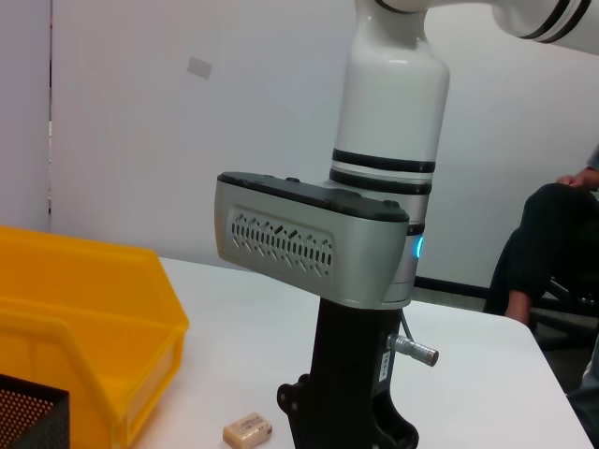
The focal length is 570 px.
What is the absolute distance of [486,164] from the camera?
2.699 meters

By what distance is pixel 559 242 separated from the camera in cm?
208.3

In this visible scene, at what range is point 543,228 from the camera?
2.100m

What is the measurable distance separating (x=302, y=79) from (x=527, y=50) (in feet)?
6.961

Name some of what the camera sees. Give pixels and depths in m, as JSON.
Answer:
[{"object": "eraser", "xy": [248, 429], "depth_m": 0.438}, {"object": "seated person", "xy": [562, 235], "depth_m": 2.085}]

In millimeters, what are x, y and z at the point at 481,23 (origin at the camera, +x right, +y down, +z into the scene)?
(820, -884, 2504)

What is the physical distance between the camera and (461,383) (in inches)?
22.36

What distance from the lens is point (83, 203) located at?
82.4 cm

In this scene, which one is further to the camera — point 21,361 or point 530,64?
point 530,64

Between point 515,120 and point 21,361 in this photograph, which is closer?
point 21,361

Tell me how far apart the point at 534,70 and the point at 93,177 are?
89.75 inches

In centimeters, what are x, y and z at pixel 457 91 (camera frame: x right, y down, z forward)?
(74.6, -61.6, 260.8)

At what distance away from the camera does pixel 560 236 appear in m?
2.084

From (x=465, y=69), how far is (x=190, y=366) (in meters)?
2.366

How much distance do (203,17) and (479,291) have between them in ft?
8.082

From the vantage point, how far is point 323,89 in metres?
0.747

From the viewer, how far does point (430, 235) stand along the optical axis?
2846 millimetres
